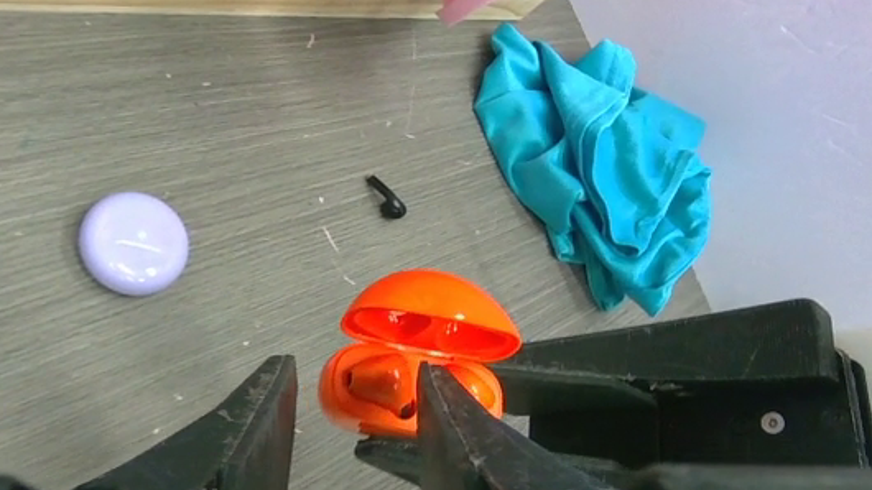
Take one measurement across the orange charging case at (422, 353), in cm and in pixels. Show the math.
True size ≈ 4.3 cm
Opposite edges: (400, 436), (445, 273)
Apparent size = √((445 - 400)² + (436 - 273)²) = 169 px
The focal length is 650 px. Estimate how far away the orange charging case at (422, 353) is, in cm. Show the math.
Distance = focal length × true size / apparent size = 650 × 4.3 / 169 = 16.5 cm
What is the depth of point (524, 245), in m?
0.473
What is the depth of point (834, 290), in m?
0.560
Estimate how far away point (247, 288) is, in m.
0.340
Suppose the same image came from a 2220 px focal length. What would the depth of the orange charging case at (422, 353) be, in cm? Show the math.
Distance = focal length × true size / apparent size = 2220 × 4.3 / 169 = 56.5 cm
